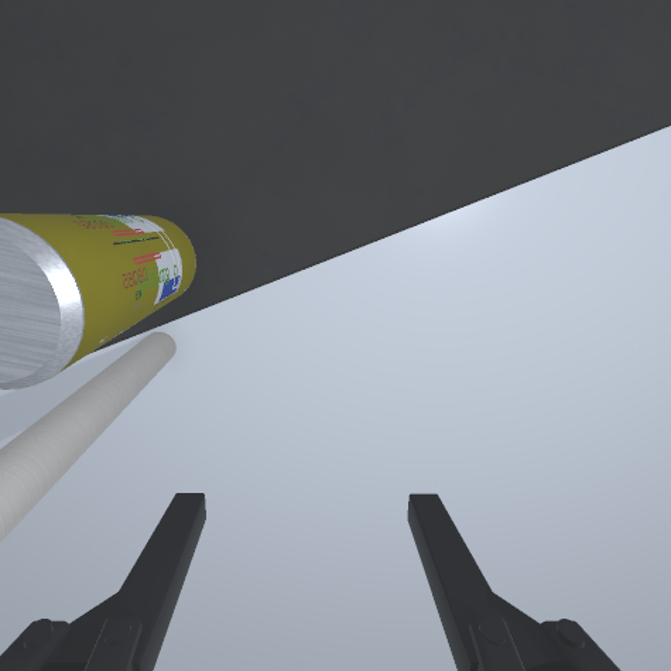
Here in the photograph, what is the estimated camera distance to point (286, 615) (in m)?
1.383

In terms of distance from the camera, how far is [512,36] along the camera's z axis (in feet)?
0.692

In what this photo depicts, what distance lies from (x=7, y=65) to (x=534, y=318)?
119.9 cm

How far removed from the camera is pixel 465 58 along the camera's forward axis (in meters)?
0.212

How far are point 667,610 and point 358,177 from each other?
204.6 cm

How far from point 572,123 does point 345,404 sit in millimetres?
994

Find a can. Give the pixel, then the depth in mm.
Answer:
(40, 288), 102 mm

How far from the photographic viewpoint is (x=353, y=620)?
1415 mm

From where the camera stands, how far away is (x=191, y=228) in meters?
0.226

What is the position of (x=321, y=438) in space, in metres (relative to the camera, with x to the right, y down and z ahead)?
(-0.048, 0.310, 1.187)

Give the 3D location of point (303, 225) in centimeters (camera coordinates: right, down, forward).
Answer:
(-2.1, -6.8, 23.1)

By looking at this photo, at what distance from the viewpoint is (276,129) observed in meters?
0.214

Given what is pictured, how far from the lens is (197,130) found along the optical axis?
210mm

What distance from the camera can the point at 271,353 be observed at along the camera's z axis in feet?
3.581

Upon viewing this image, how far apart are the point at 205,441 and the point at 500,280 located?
3.204 feet
